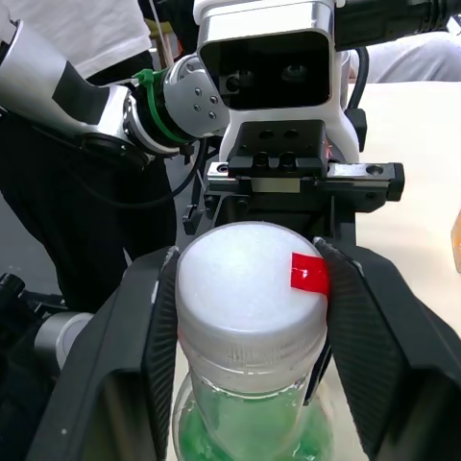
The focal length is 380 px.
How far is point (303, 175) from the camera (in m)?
0.14
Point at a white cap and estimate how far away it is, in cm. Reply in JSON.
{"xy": [252, 330], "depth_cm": 7.7}
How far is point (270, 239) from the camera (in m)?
0.09
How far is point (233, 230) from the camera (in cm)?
9.7
